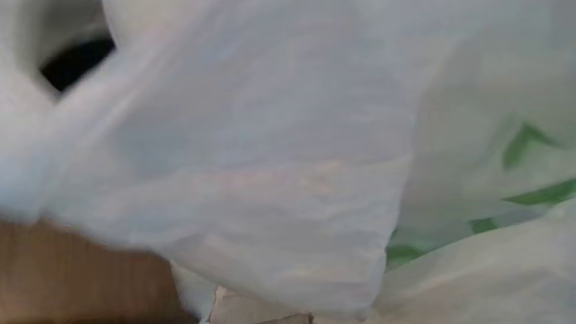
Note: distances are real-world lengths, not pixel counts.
Q: How much is the distance from the point at (20, 269) to the point at (42, 279)?
A: 0.047 m
Q: Report the depth value at the point at (20, 269).
A: 0.629 m
Q: Please estimate how far the point at (147, 279) lies from the point at (57, 272).
A: 0.163 m
Q: Range to the point at (9, 247)?
A: 0.642 m
Q: From this vantage point, how far off is the point at (147, 279)?
A: 0.647 m
Q: How long would a straight line from the point at (153, 290) to the point at (9, 247) be?
A: 0.282 m
